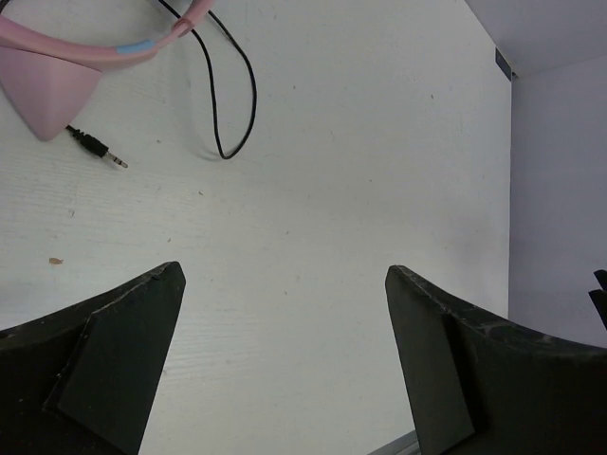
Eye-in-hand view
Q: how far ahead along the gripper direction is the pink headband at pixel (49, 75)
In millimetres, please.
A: 115 millimetres.
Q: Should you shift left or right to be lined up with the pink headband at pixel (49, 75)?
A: Left.
